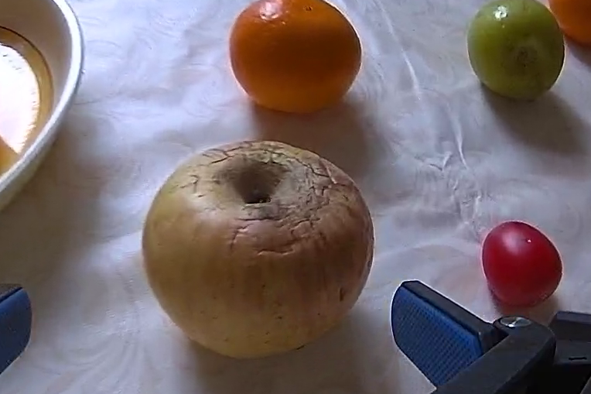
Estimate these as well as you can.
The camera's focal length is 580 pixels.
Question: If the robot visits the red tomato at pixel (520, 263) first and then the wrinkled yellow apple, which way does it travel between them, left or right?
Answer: Left

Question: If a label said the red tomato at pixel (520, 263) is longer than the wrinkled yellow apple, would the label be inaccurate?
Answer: Yes

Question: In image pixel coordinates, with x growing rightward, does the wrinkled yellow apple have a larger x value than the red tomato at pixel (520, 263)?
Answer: No

